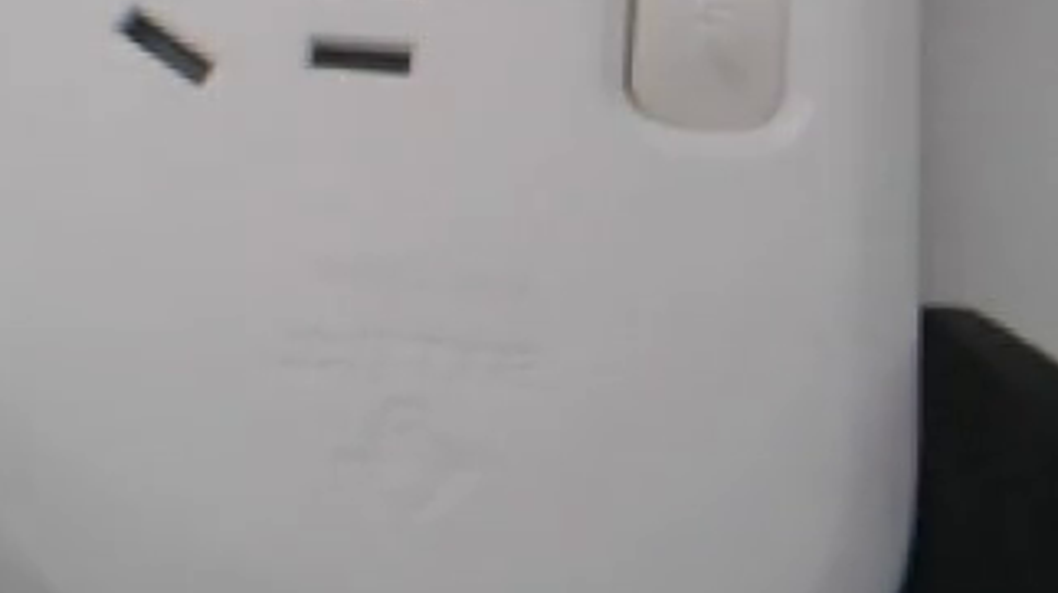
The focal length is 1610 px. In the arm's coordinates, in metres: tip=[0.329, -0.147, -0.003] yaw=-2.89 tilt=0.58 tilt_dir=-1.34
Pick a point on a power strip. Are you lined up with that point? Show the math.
Power strip: at (420, 309)
Spot straight below the gripper: (419, 495)
Error right in the image ≈ 0.000 m
Error up in the image ≈ 0.012 m
Image right, in the arm's axes = (cos(yaw), sin(yaw)) = (cos(-2.89), sin(-2.89)) = (-0.969, -0.249)
Image up, in the arm's axes = (-sin(yaw), cos(yaw)) = (0.249, -0.969)
Move = error right · image right + error up · image up = 0.000 · (-0.969, -0.249) + 0.012 · (0.249, -0.969) = (0.003, -0.012) m
Target = tip + move = (0.329, -0.147) + (0.003, -0.012) = (0.332, -0.159) m
Length of the move = √(0.003² + (-0.012)²) = 0.012 m
Lined up (within 0.02 m)? 0.012 < 0.02, so yes
